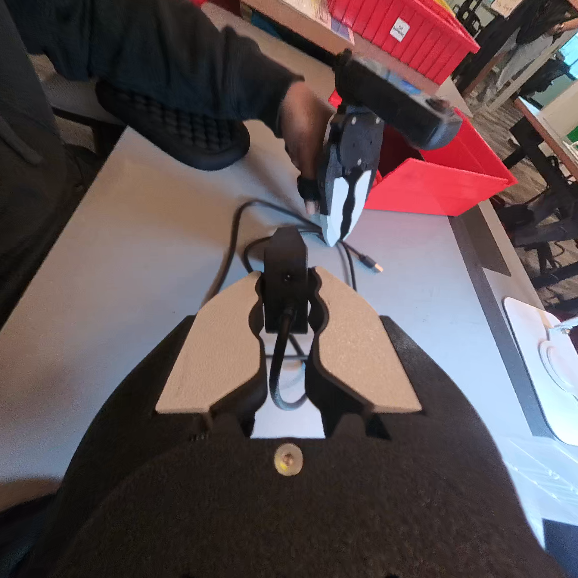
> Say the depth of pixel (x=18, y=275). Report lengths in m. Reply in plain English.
Roughly 0.190 metres.
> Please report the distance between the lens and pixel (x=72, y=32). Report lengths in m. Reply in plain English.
0.240 metres, roughly.
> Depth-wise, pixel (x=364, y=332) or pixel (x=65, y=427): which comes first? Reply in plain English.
Pixel (x=364, y=332) is closest.
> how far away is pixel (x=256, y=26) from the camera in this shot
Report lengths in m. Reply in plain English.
Close to 0.604 metres.
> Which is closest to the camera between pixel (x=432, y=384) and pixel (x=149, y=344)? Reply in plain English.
Looks like pixel (x=432, y=384).
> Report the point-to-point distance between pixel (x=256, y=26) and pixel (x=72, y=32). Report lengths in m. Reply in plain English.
It comes to 0.558 metres.
